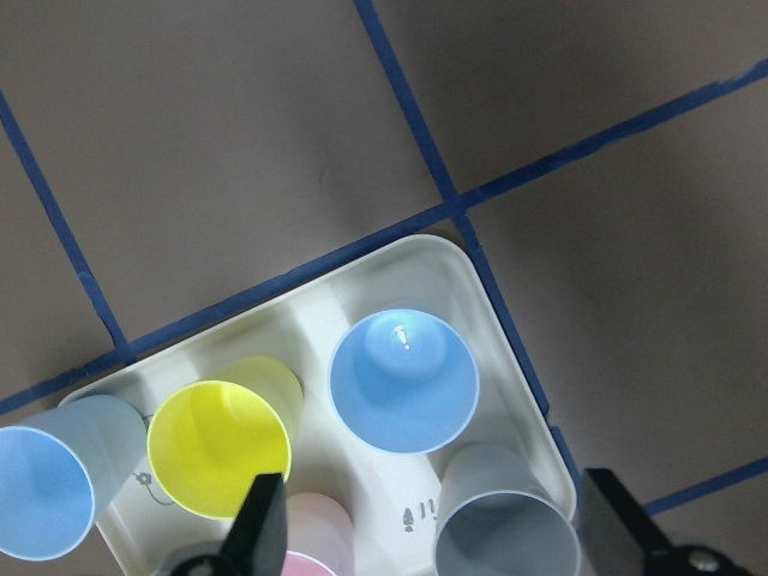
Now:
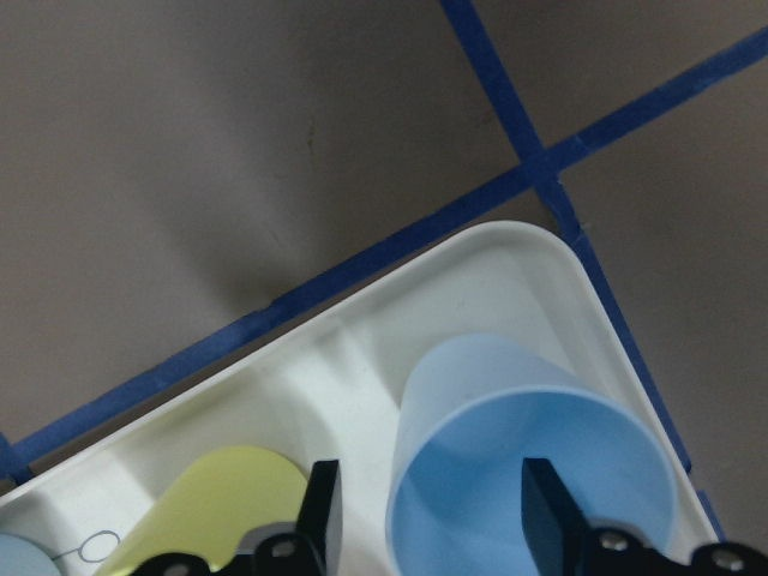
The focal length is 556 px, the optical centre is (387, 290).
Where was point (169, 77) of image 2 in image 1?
[246, 137]
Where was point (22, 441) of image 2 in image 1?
[134, 340]
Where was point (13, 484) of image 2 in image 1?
[123, 366]
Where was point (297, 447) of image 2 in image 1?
[295, 361]
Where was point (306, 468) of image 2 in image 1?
[300, 375]
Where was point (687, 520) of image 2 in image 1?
[540, 441]
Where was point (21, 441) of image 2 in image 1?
[133, 340]
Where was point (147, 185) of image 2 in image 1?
[226, 196]
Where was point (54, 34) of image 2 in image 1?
[186, 109]
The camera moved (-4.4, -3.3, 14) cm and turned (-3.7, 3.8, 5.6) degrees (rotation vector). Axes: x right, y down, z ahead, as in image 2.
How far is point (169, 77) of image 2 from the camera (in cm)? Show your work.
Match in image 1: (246, 137)
Lens distortion: small
With the camera's turn undone = (246, 137) rotated by (3.7, -3.8, -5.6) degrees = (186, 111)
Shift in y = 111 - 77 = 34 px
Pixels from centre = 111 - 290 = -179 px
Depth = (focal length × move down - pixels from centre × move ahead) / shift = (556 × (-3.3) - (-179) × 14) / 34 = (-1834.8 - (-2506)) / 34 = 671.2 / 34 = 19.7 cm
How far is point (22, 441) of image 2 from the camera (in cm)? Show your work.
Match in image 1: (134, 340)
Lens distortion: small
With the camera's turn undone = (134, 340) rotated by (3.7, -3.8, -5.6) degrees = (94, 332)
Shift in y = 332 - 441 = -109 px
Pixels from centre = 332 - 290 = 42 px
Depth = (focal length × move down - pixels from centre × move ahead) / shift = (556 × (-3.3) - 42 × 14) / (-109) = (-1834.8 - 588) / (-109) = -2422.8 / (-109) = 22.2 cm
